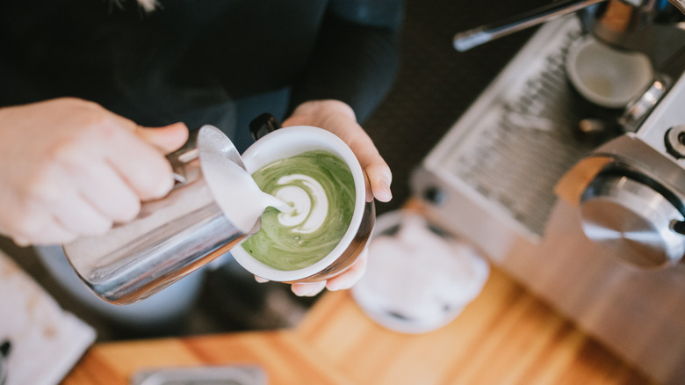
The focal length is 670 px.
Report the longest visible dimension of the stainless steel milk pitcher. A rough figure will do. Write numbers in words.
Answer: ten centimetres
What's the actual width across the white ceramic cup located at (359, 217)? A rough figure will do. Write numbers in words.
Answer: nine centimetres
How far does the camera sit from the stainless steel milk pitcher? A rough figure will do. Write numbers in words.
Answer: thirty-four centimetres
